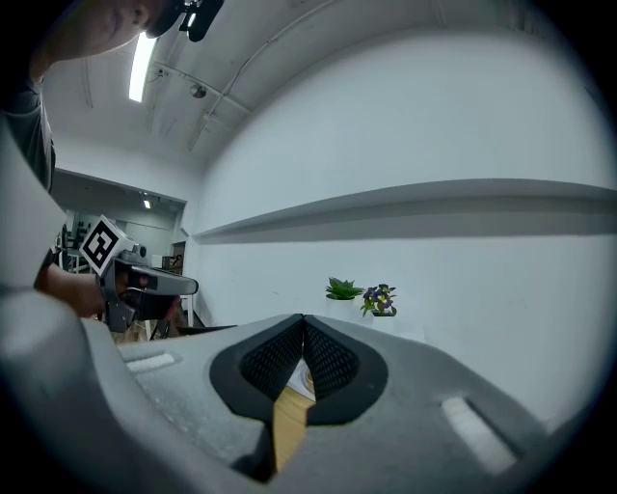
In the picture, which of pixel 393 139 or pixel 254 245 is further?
pixel 254 245

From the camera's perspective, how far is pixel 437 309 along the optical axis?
16.72 inches

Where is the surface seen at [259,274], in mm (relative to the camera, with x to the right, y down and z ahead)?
(-365, 220, 1062)

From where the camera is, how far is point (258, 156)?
105.0 cm

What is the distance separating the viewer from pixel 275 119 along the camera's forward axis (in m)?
1.031

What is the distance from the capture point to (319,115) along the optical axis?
71.4 cm

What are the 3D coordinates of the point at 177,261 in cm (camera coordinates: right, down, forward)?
(-368.4, 46.6, 330.8)

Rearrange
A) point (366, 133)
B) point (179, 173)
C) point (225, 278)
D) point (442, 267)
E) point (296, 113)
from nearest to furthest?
1. point (442, 267)
2. point (366, 133)
3. point (296, 113)
4. point (225, 278)
5. point (179, 173)

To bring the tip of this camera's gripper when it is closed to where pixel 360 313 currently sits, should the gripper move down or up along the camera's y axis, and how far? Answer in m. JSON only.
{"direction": "down", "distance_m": 0.195}

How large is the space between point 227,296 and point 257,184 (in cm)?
114.7

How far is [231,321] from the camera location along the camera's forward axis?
1.260 m

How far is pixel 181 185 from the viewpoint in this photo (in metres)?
2.085

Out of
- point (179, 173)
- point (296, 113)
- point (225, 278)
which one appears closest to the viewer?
point (296, 113)

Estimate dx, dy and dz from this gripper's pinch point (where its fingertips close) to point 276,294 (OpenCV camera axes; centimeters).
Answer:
(-20.5, 27.6, 82.7)

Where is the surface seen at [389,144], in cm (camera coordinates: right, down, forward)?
(32.4, -40.1, 46.3)

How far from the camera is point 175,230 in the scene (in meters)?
3.766

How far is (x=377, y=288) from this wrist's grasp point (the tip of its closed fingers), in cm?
40.9

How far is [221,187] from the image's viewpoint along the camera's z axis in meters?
1.495

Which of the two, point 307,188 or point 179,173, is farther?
point 179,173

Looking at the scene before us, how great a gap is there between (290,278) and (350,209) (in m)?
0.527

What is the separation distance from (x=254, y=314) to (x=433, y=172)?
4.407ft

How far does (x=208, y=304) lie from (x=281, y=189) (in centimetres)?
187.4

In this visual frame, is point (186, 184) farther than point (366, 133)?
Yes

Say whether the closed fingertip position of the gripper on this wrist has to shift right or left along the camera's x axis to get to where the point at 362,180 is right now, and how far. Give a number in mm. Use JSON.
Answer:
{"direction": "right", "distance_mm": 217}

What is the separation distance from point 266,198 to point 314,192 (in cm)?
37.2

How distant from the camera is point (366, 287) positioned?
23.96 inches

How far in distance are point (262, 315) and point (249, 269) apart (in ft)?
1.268
